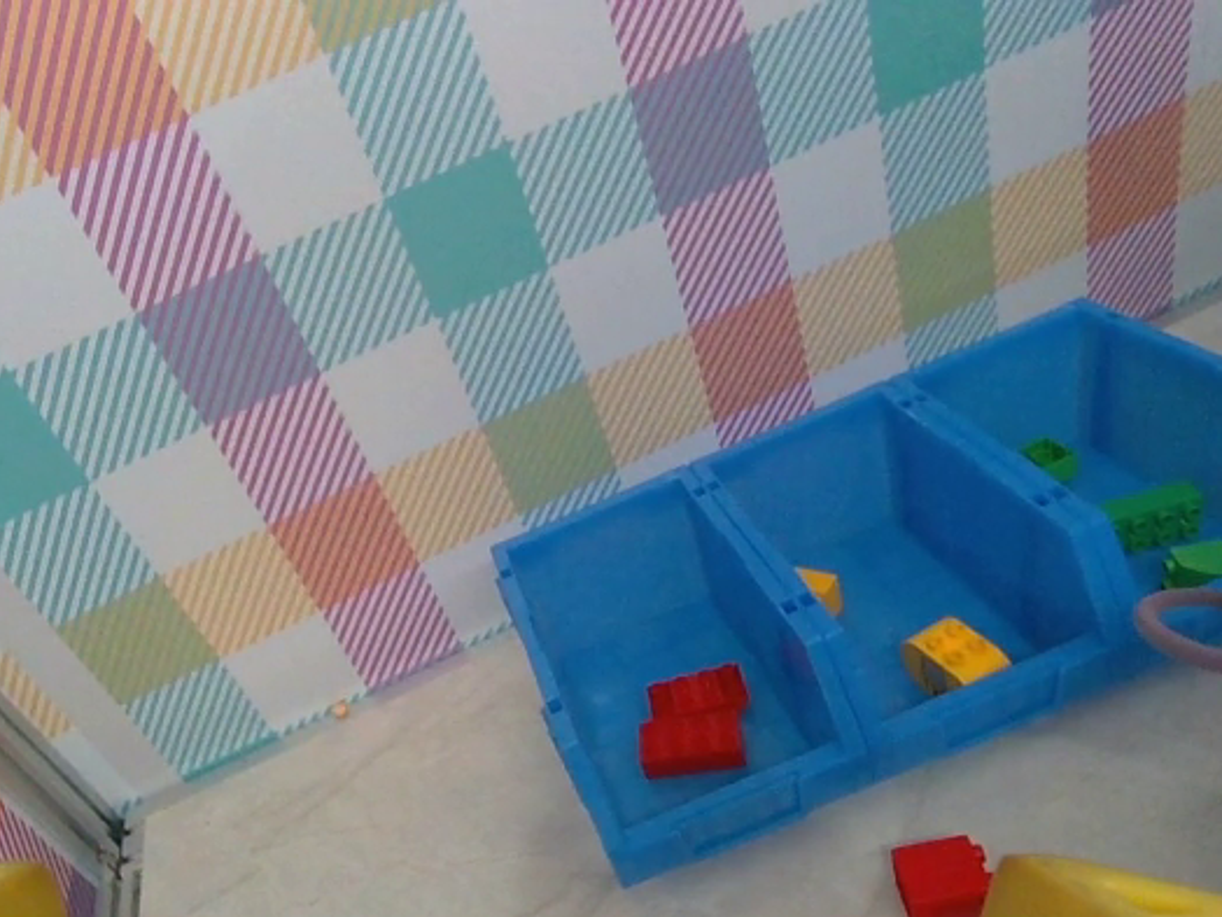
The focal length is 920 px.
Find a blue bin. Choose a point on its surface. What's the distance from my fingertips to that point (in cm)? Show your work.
Where the fingertips would meet: at (521, 910), depth ≈ 9.3 cm
Blue bin: at (637, 593), depth ≈ 68.4 cm
Ahead = object depth - fingertip depth = 68.4 - 9.3 = 59.1 cm
Right of the fingertips ≈ 9.1 cm
Down from the fingertips ≈ -1.3 cm
Total distance = √(ahead² + right² + down²) = √(59.1² + 9.1² + (-1.3)²) = 59.8 cm
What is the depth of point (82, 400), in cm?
59.5
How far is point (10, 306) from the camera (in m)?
0.55
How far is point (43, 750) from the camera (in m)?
0.71
